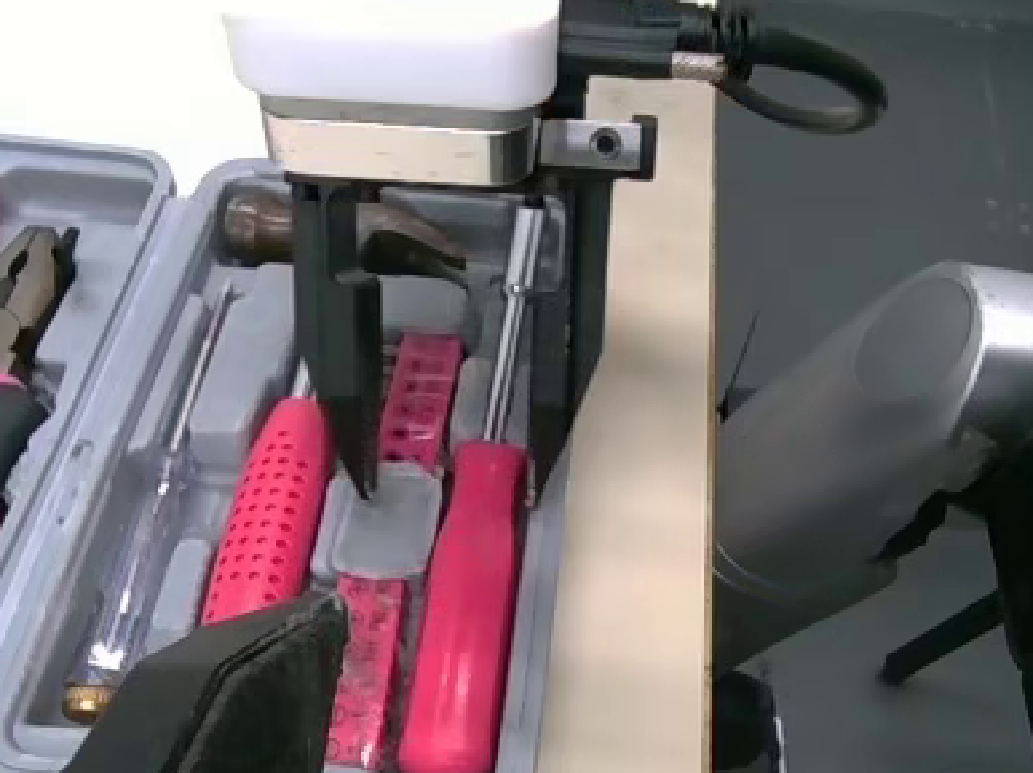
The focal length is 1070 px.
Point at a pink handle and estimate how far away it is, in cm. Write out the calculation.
Pixel: (448, 750)
Edges: (426, 612), (513, 624)
Apparent span = √((513 - 426)² + (624 - 612)²) = 88 px
True span ≈ 2.0 cm
Distance = focal length · true span / apparent span = 1070 · 2.0 / 88 = 24.3 cm
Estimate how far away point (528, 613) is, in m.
0.24
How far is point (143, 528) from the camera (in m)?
0.26
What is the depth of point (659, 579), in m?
0.28
